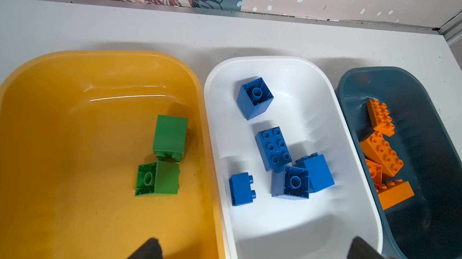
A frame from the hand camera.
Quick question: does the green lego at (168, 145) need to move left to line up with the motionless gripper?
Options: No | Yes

No

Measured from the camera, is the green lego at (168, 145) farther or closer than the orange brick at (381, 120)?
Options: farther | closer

closer

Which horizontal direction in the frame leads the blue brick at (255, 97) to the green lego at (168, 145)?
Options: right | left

left

